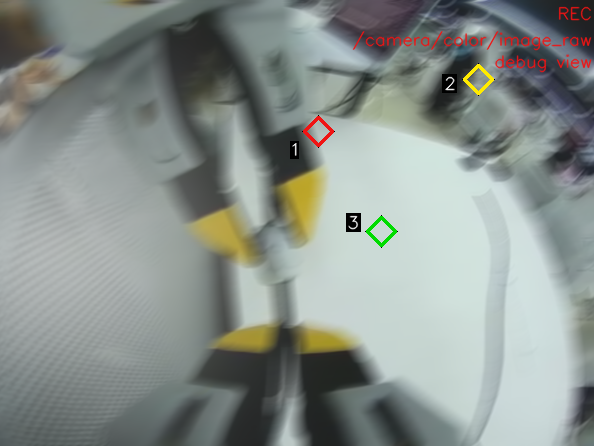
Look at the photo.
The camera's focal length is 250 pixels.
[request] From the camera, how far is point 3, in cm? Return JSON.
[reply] {"result_cm": 38.0}
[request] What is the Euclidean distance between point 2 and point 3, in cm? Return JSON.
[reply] {"result_cm": 336.4}
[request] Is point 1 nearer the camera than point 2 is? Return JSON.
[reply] {"result": true}
